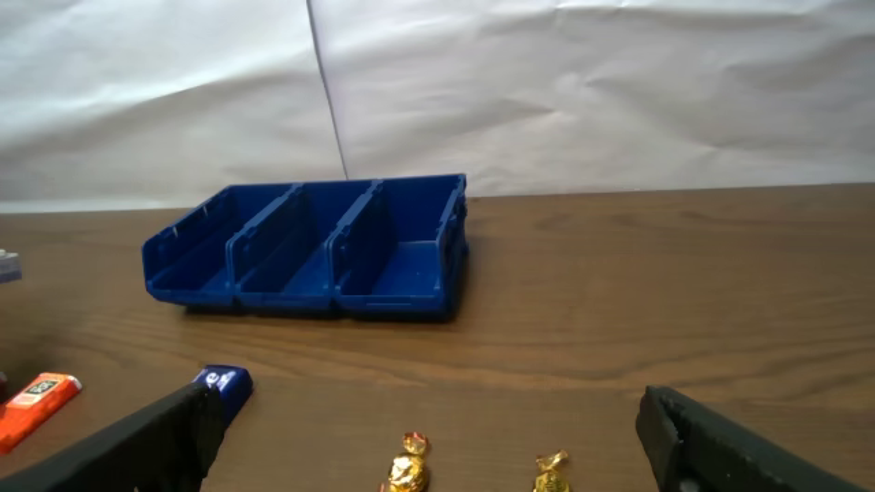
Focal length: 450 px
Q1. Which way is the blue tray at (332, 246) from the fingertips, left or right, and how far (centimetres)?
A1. left: 9.3

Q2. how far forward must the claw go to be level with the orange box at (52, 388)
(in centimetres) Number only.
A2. 18.3

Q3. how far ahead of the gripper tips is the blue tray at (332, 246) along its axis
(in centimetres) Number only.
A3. 26.6

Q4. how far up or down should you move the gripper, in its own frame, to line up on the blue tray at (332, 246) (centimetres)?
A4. down: 10.6

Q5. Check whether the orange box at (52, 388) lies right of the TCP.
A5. no

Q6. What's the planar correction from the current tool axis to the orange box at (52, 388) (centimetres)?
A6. left: 31.2, then down: 19.5

